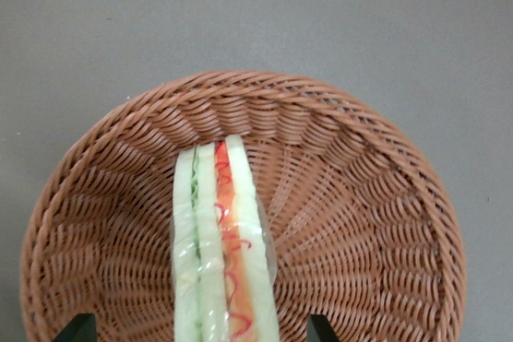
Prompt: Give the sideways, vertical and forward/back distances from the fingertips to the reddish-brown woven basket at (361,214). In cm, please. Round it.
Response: 11 to the right / 3 up / 11 forward

